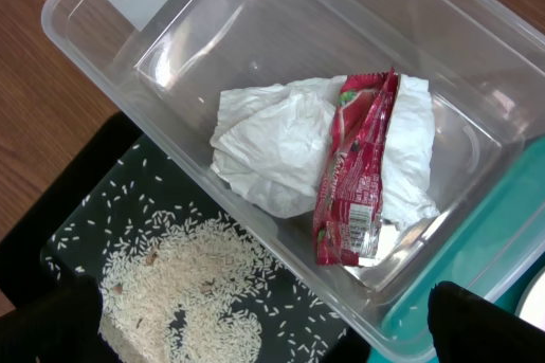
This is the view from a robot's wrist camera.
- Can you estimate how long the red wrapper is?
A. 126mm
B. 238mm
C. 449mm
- A.
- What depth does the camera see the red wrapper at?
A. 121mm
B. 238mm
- B.
